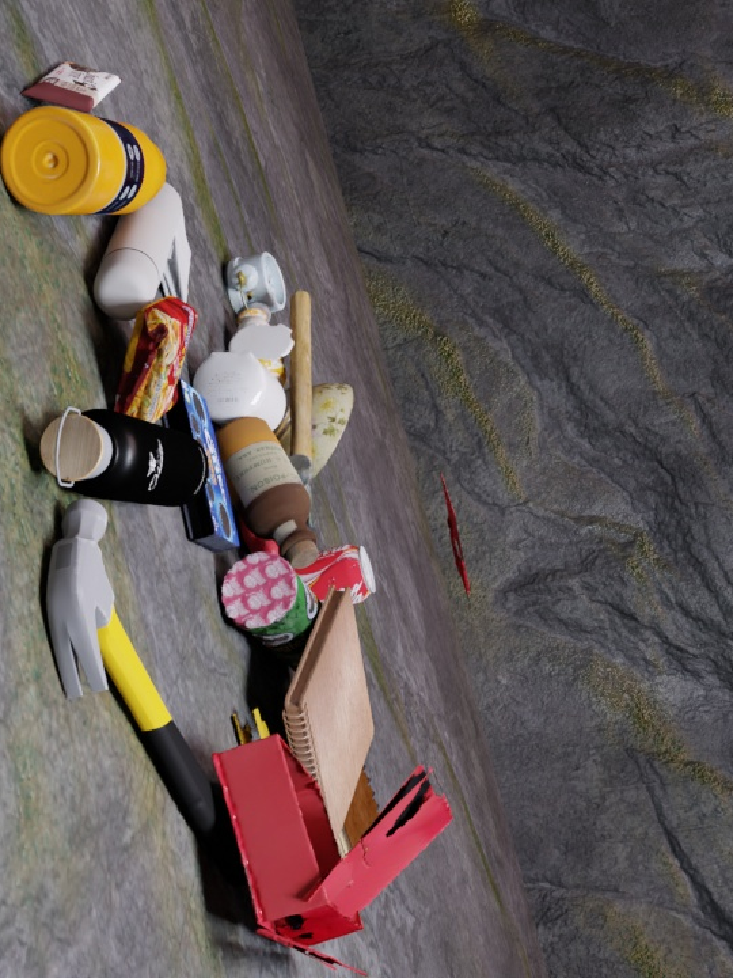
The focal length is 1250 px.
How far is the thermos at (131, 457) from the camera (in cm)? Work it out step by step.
Edges: (40, 438), (205, 478)
True size across the view ≈ 12.1 cm
Size in pixels = √((205 - 40)² + (478 - 438)²) = 170 px
Distance from the camera = focal length · true size / size in pixels = 1250 · 12.1 / 170 = 89.0 cm
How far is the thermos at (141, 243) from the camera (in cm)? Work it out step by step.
Edges: (172, 186), (110, 318)
True size across the view ≈ 12.8 cm
Size in pixels = √((172 - 110)² + (318 - 186)²) = 146 px
Distance from the camera = focal length · true size / size in pixels = 1250 · 12.8 / 146 = 109.6 cm
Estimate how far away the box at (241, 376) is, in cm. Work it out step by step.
Edges: (269, 324), (269, 427)
True size across the view ≈ 10.7 cm
Size in pixels = 427 - 324 = 103 px
Distance from the camera = focal length · true size / size in pixels = 1250 · 10.7 / 103 = 129.9 cm
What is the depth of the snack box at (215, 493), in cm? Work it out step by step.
Edges: (185, 380), (216, 552)
True size across the view ≈ 15.9 cm
Size in pixels = √((216 - 185)² + (552 - 380)²) = 175 px
Distance from the camera = focal length · true size / size in pixels = 1250 · 15.9 / 175 = 113.6 cm
